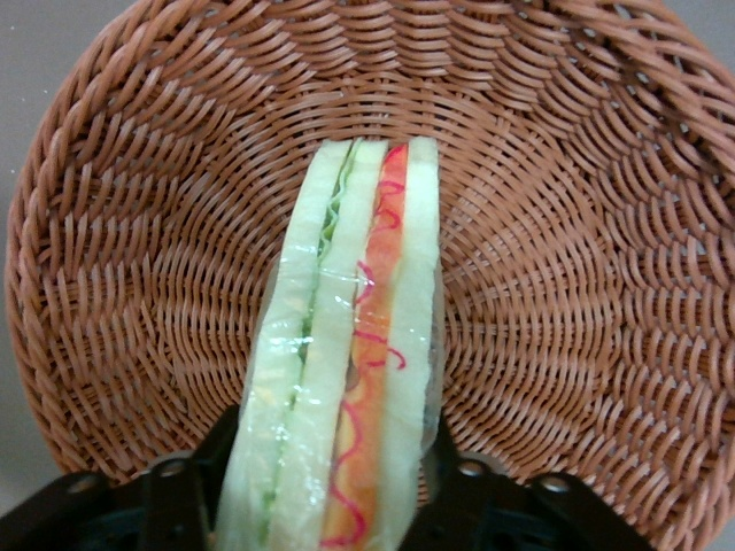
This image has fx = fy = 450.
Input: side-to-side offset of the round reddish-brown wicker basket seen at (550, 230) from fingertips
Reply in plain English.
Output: Taken left-right from the claw, the round reddish-brown wicker basket seen at (550, 230) is located 9.0 centimeters to the right.
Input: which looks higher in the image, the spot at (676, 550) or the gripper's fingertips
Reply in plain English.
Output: The gripper's fingertips are higher in the image.
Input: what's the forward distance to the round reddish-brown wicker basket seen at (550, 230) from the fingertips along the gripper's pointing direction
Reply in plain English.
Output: Projected onto the approach axis, the distance from the fingertips to the round reddish-brown wicker basket seen at (550, 230) comes to 4.0 centimeters.
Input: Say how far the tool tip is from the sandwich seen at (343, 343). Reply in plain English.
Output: The sandwich seen at (343, 343) is located 4.9 centimeters from the end effector's fingertips.
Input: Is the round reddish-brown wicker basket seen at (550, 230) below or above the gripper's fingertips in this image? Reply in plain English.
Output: In the image, the round reddish-brown wicker basket seen at (550, 230) is above the gripper's fingertips.
